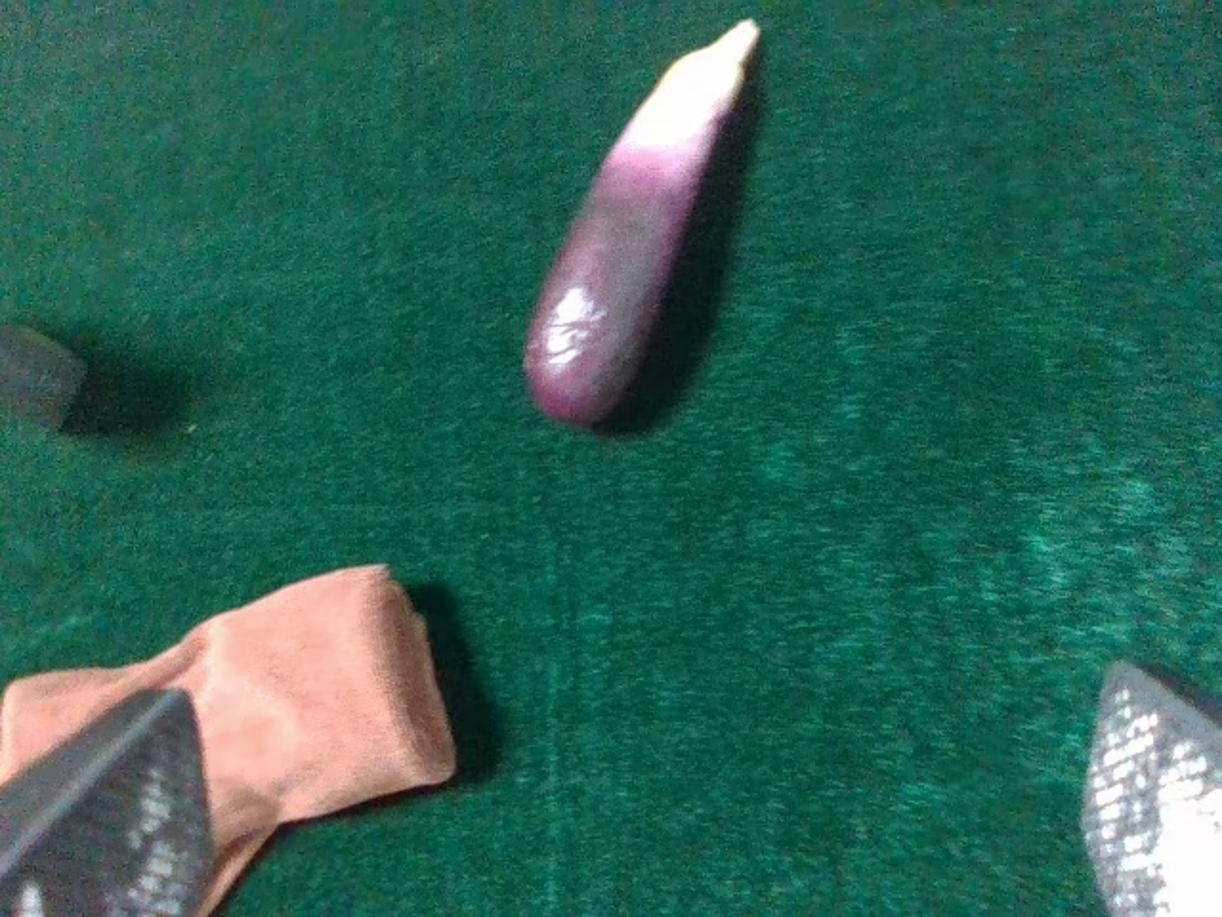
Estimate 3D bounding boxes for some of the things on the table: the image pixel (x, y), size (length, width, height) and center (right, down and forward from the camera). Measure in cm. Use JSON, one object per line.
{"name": "purple eggplant", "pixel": [594, 319], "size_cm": [17.4, 4.0, 4.3], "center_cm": [1.4, -9.4, 44.0]}

